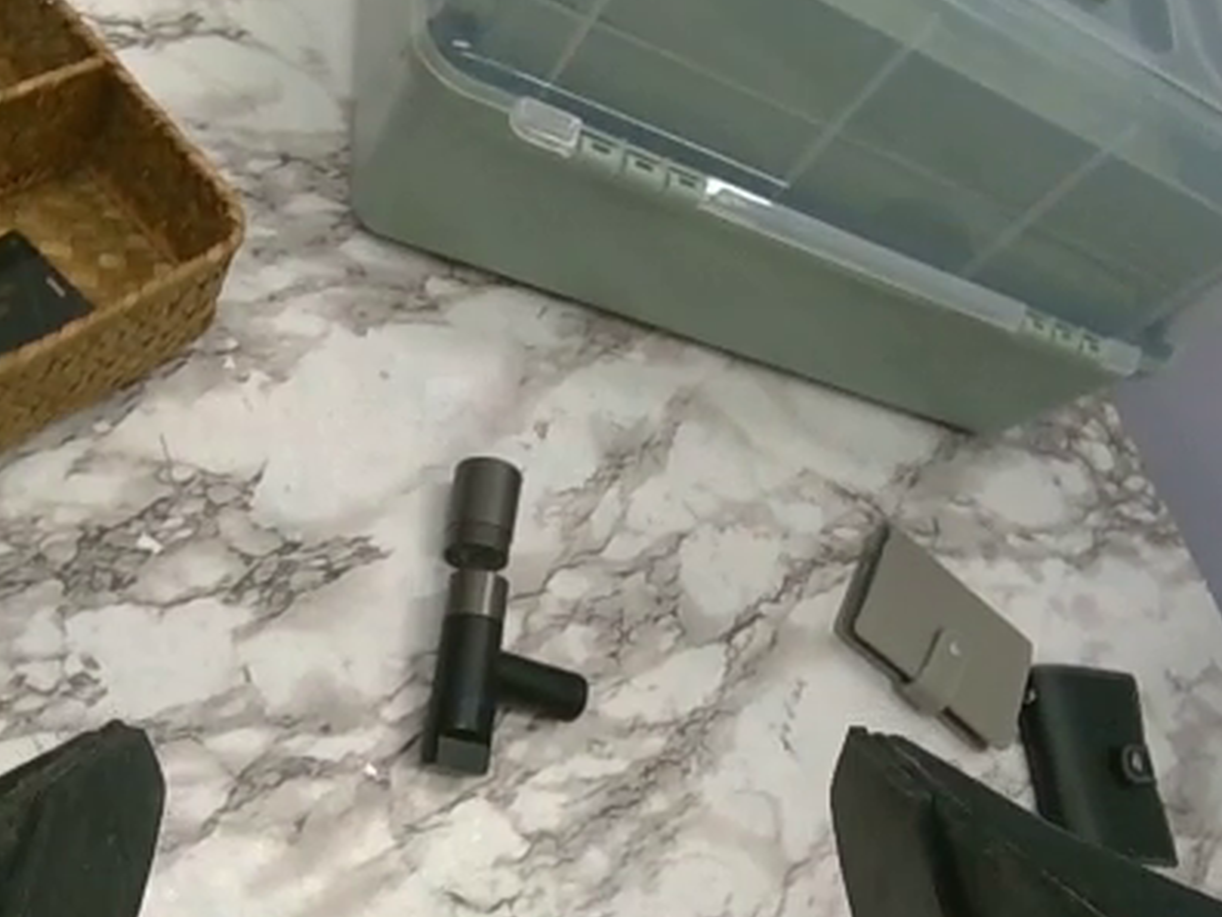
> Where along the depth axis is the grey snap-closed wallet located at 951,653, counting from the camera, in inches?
23.4 inches
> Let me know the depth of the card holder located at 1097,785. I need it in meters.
0.609 meters
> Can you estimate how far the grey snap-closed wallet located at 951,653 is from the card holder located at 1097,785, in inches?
4.1 inches
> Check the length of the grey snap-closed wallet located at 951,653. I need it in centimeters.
11.1 centimeters
